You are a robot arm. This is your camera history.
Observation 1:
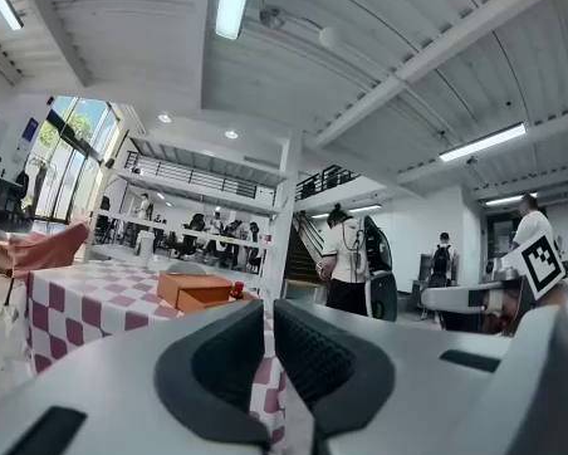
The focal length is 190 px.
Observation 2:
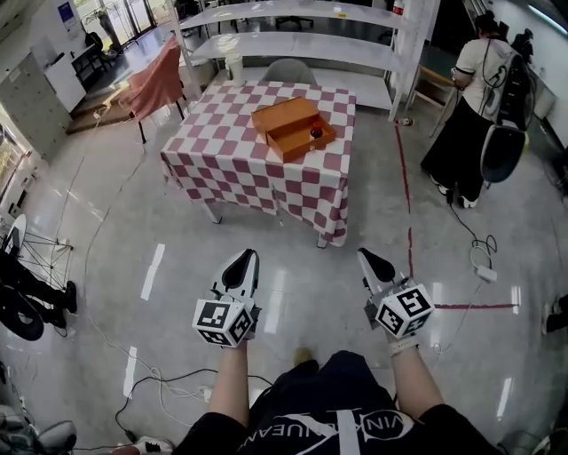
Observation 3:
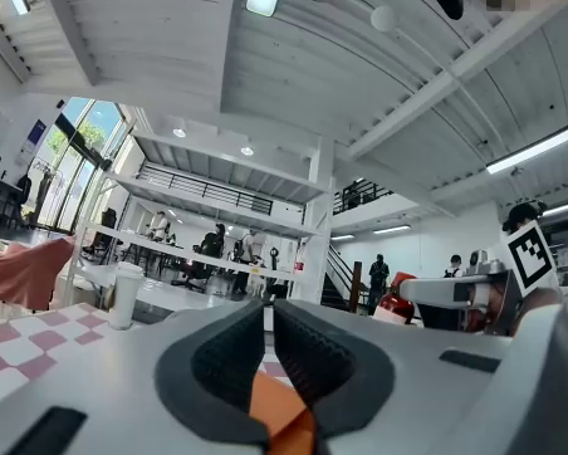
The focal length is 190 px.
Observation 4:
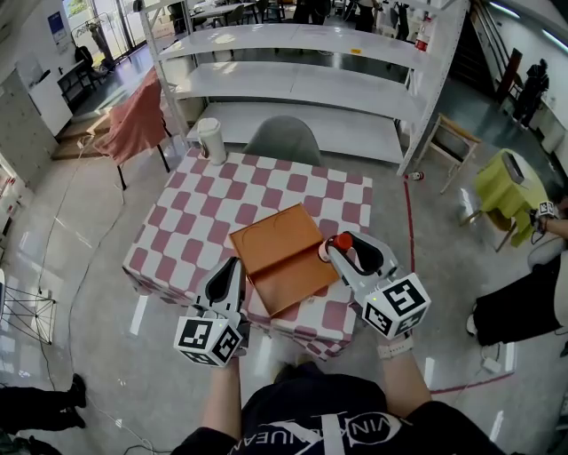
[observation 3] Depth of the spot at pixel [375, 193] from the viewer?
Depth: 499 cm.

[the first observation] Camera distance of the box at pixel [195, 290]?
It's roughly 57 cm from the lens.

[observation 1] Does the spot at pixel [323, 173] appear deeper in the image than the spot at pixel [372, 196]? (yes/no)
Yes

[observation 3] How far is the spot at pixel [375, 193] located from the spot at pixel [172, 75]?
Just about 519 cm.

